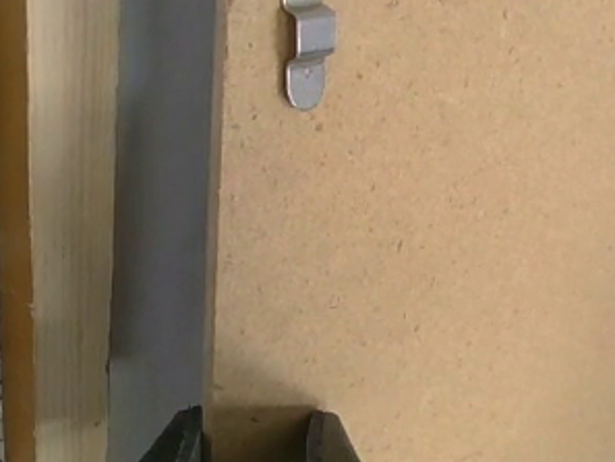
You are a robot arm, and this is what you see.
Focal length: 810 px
Measured in 3D, the distance from pixel (549, 65) to pixel (415, 386) is 7.4 cm.
Measured in 3D, the distance from pixel (85, 214) to pixel (197, 183) is 2.5 cm.
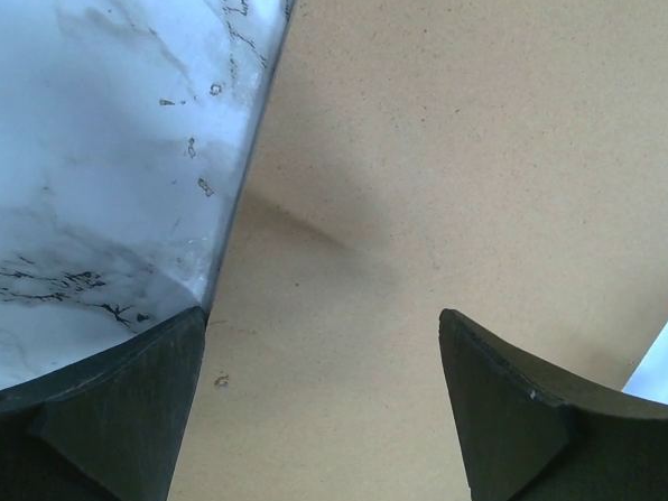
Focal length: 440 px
Measured in 3D, the distance from pixel (534, 120) to pixel (596, 112) is 3.5 cm.
Measured in 3D, the distance from pixel (263, 37) to pixel (473, 281) is 13.3 cm.
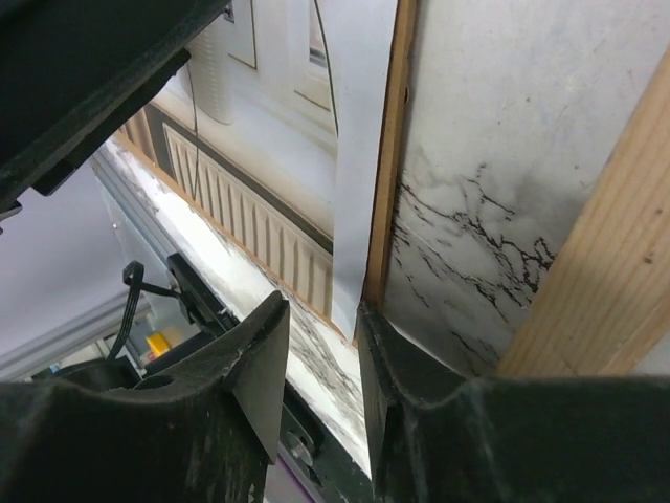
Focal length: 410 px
Measured in 3D, the distance from pixel (590, 288) to pixel (193, 78) is 16.5 cm.
Measured in 3D, the distance from pixel (597, 94) to pixel (366, 125) is 5.4 cm.
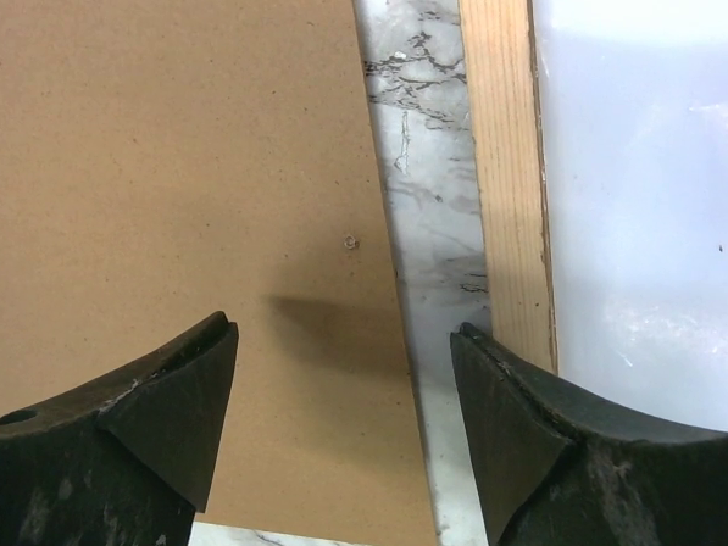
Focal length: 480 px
Measured in 3D, the distance from pixel (132, 18) to pixel (427, 521) is 20.4 cm.
Measured in 3D, the distance from pixel (89, 479) to pixel (562, 538) is 7.2 cm.
